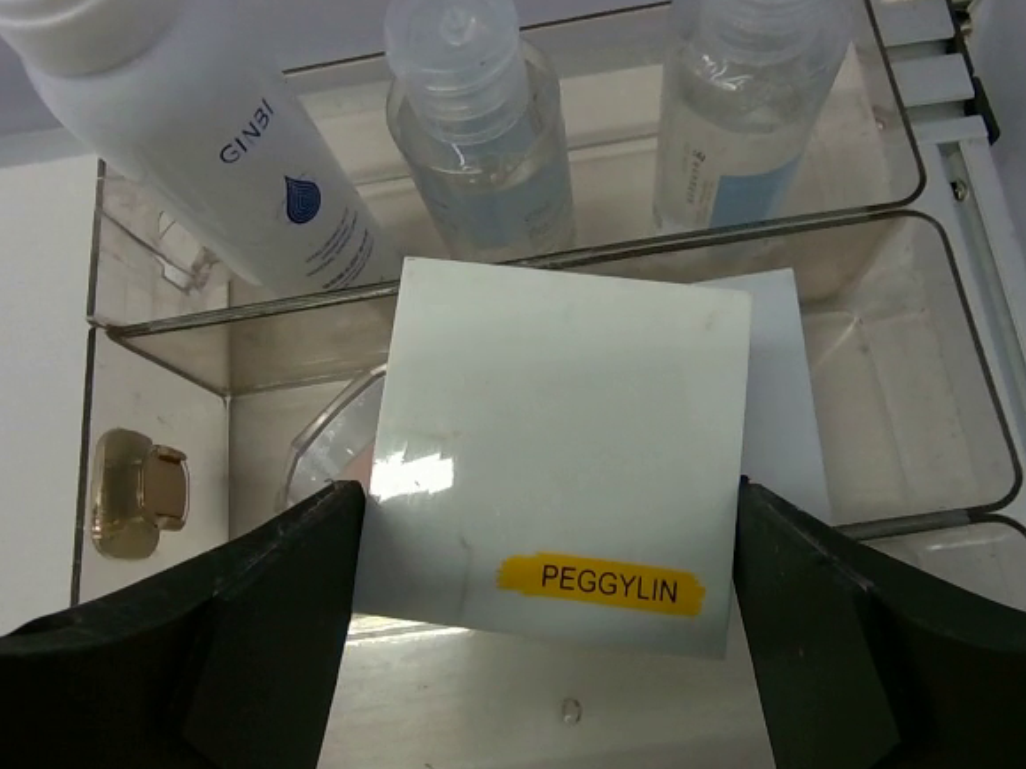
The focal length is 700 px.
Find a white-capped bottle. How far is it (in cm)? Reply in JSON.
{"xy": [475, 126], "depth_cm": 15.0}
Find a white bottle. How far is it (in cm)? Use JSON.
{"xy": [146, 64], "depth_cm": 12.7}
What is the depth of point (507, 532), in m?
0.140
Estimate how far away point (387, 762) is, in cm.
21.1
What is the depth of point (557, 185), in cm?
18.0
